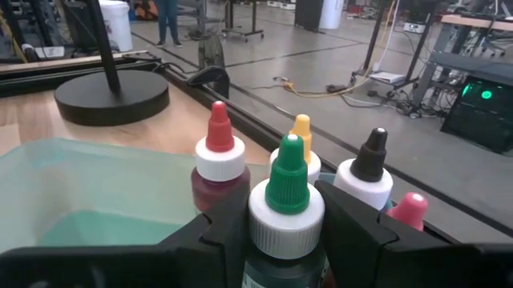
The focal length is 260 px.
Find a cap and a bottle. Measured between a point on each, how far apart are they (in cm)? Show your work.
Cap: at (303, 120), depth ≈ 12.4 cm
Bottle: at (220, 175), depth ≈ 13.7 cm
Offset in the image plane ≈ 5.0 cm
Depth offset = 13.7 − 12.4 = 1.3 cm
Straight-line distance = √(offset in the image plane² + depth offset²) = √(5.0² + 1.3²) = 5.2 cm
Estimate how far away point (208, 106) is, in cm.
39.8
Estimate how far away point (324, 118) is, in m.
2.196
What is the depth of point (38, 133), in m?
0.318
